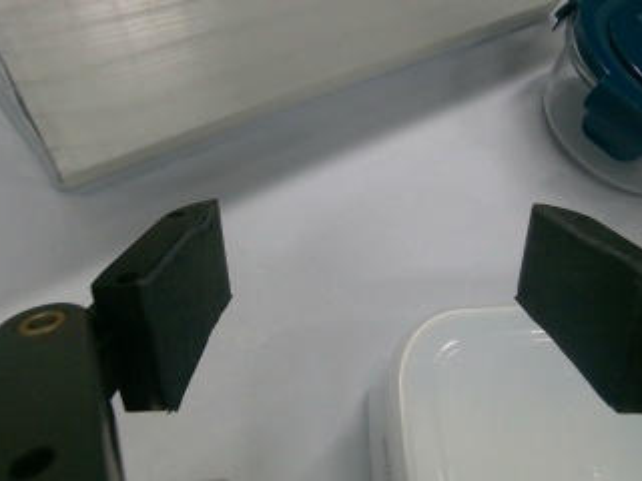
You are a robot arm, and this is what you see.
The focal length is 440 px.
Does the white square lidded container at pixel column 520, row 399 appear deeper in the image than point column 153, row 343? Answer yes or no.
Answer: Yes.
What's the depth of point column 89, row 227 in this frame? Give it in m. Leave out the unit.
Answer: 0.220
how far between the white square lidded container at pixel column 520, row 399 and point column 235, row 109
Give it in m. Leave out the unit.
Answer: 0.205
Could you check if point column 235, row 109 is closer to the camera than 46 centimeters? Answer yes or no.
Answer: Yes.
